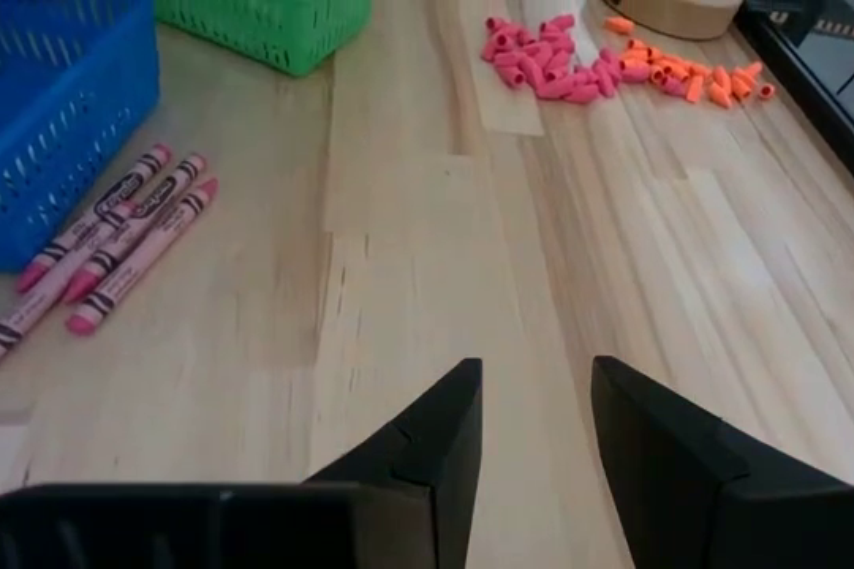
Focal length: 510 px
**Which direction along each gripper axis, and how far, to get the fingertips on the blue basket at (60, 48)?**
left by 9.2 inches / up by 3.1 inches / forward by 7.4 inches

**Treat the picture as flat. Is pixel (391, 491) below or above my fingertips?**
below

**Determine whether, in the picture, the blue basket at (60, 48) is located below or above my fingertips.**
above

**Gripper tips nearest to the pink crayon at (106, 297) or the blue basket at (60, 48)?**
the pink crayon

